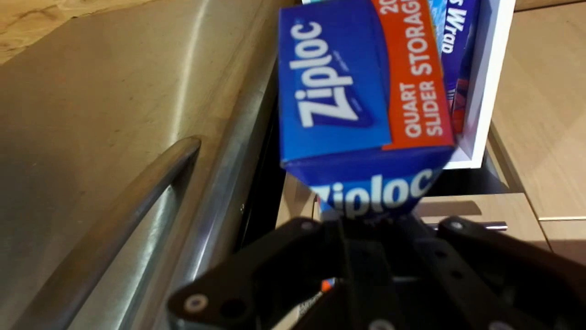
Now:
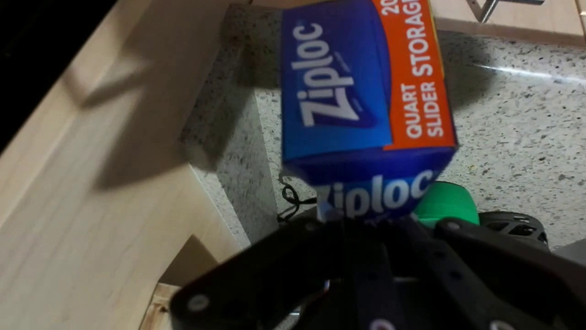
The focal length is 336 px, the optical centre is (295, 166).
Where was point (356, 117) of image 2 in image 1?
moved
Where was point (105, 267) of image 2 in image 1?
out of view
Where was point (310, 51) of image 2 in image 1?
moved
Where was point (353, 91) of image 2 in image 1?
moved
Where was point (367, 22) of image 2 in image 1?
moved
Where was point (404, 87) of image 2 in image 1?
moved
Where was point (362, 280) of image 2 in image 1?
on the gripper
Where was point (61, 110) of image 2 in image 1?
out of view
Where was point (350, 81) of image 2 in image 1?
moved
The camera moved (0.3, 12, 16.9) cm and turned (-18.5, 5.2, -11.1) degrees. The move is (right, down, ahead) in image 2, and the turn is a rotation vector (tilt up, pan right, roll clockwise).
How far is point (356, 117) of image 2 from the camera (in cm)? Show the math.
Same point in image 1: it moved, so can't triangulate
Estimated depth: about 9.7 cm
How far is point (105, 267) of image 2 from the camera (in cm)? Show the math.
Same point in image 1: out of view, so can't triangulate
Estimated depth: about 18.1 cm
